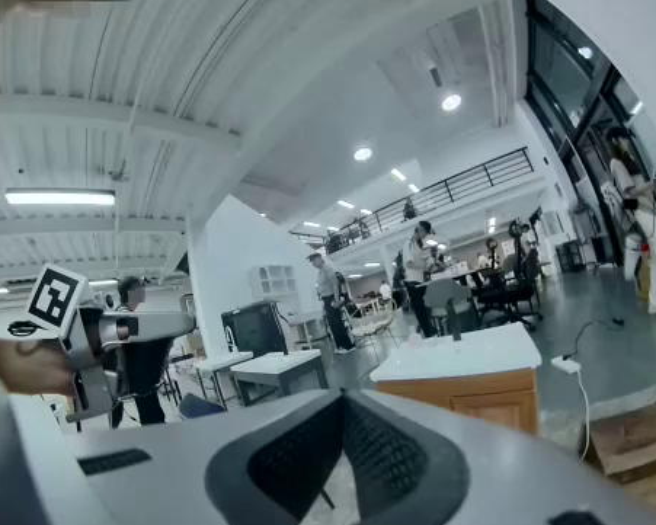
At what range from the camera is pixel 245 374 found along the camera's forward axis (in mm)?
1442

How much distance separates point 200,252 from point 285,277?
1.97m

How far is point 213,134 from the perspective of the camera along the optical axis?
1.77 m

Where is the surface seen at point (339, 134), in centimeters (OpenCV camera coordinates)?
(27.9, -363.9, 578.7)

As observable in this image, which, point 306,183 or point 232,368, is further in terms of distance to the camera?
point 306,183

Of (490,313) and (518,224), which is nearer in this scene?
(518,224)

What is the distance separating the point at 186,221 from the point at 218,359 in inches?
77.36

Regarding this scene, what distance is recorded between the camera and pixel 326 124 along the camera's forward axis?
535.1cm

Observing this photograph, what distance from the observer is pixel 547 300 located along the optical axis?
226.6 cm

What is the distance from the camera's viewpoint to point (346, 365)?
2.58m

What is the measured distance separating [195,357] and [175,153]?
8.412ft

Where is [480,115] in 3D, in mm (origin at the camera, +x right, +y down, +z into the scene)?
(4377, -4463, 4965)

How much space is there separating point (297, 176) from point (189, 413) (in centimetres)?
727.9

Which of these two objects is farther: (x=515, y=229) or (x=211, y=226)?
(x=211, y=226)

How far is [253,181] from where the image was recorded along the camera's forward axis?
22.625ft

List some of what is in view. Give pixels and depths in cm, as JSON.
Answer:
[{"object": "counter", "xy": [461, 361], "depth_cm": 65.5}]

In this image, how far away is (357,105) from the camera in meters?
4.90

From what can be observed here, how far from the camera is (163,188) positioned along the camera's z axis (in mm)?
2272
